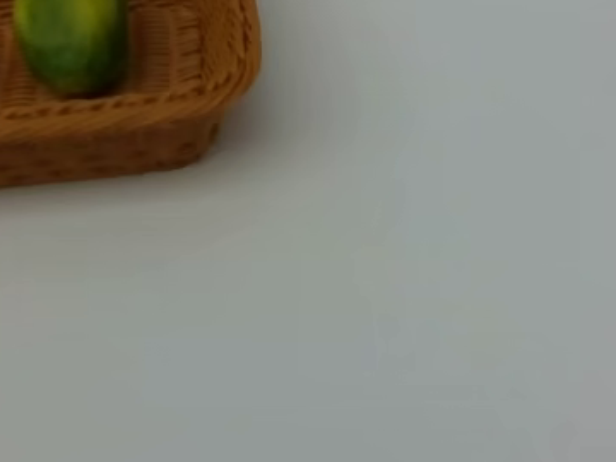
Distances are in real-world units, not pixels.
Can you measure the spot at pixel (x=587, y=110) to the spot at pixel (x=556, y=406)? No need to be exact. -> Straight line: 8 inches.
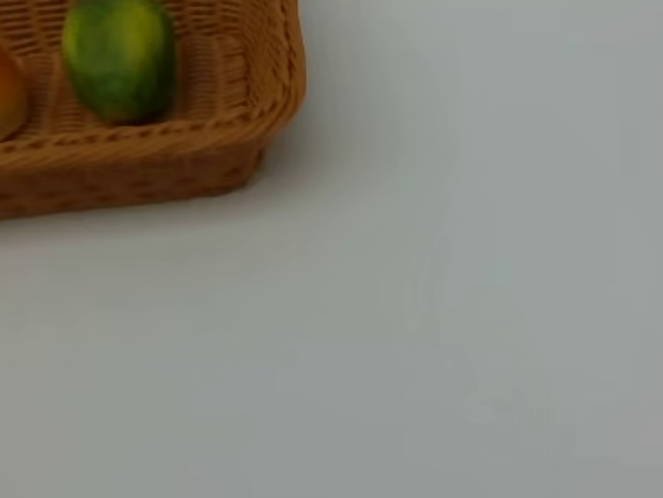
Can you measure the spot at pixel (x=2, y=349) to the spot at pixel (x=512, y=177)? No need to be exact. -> Straight line: 11 inches.
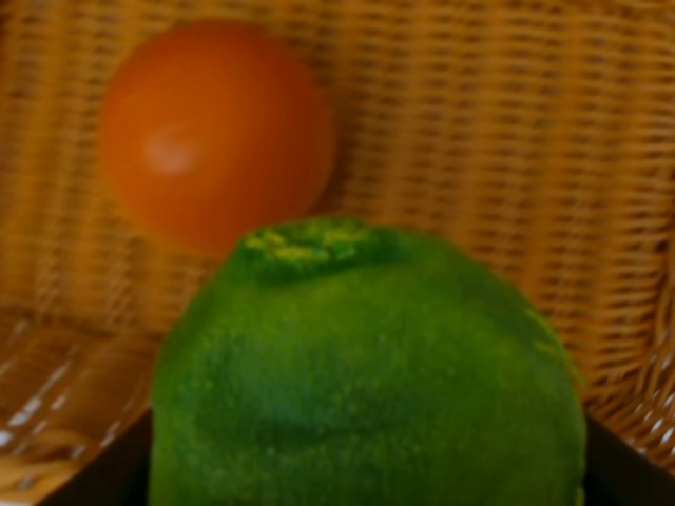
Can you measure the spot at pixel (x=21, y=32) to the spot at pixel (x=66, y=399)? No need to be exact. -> Straight line: 5 inches.
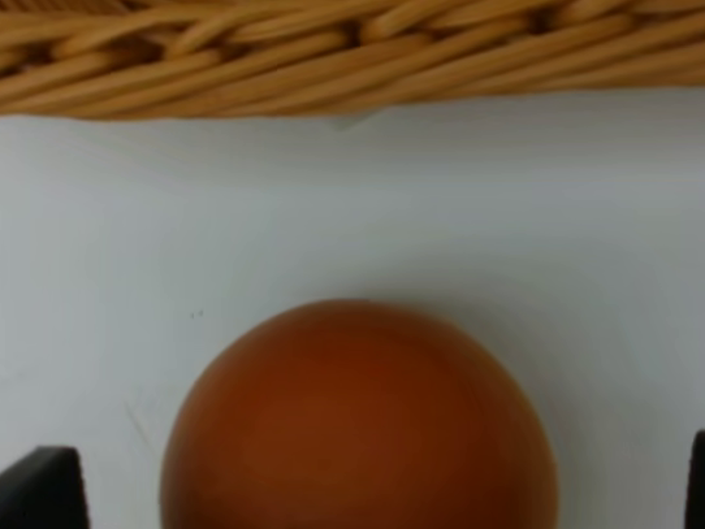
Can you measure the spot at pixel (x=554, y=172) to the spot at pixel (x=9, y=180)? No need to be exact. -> Straight line: 5 inches.
